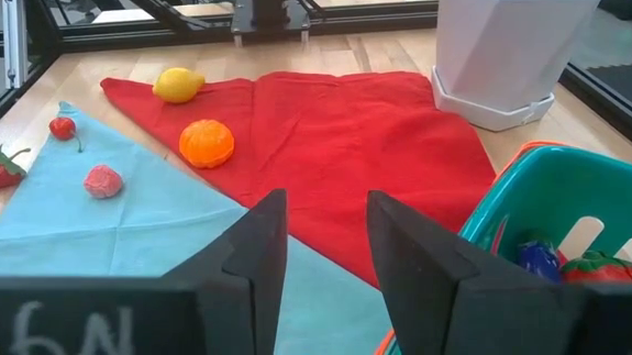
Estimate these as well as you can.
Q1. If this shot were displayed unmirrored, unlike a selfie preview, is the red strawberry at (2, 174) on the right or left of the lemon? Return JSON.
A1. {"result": "left"}

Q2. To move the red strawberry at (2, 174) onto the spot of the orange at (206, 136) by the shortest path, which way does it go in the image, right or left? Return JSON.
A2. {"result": "right"}

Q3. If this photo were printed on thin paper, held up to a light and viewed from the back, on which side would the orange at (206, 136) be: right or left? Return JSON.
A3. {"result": "right"}

